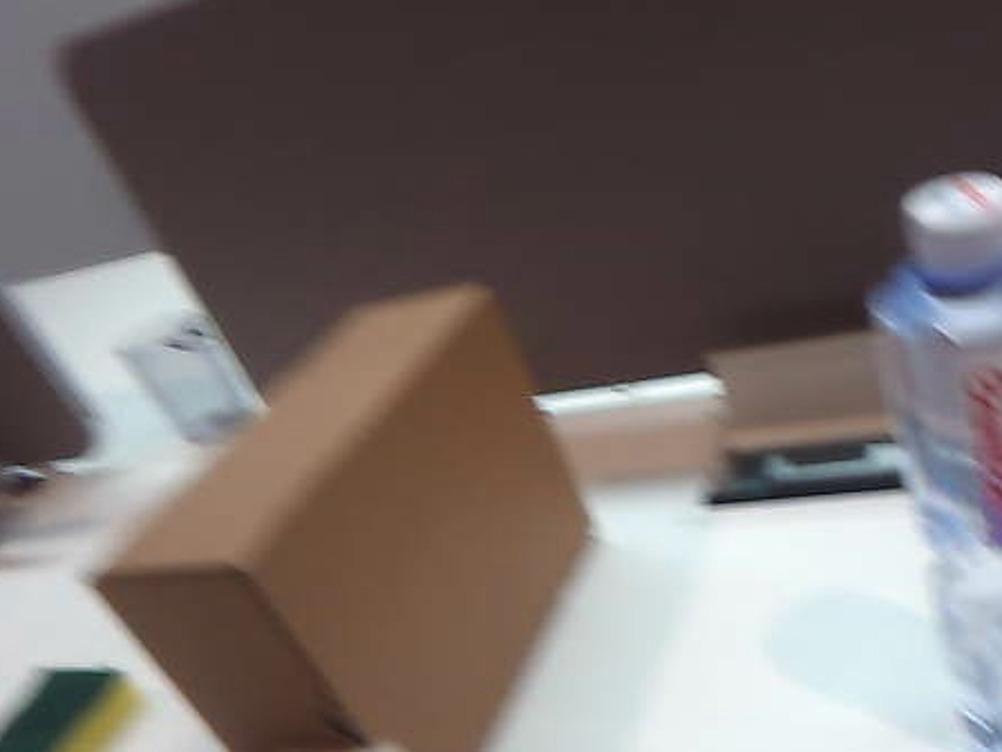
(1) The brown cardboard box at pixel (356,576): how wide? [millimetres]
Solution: Just about 238 mm.
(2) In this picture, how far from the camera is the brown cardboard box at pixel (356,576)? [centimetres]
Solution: 44.0 cm.
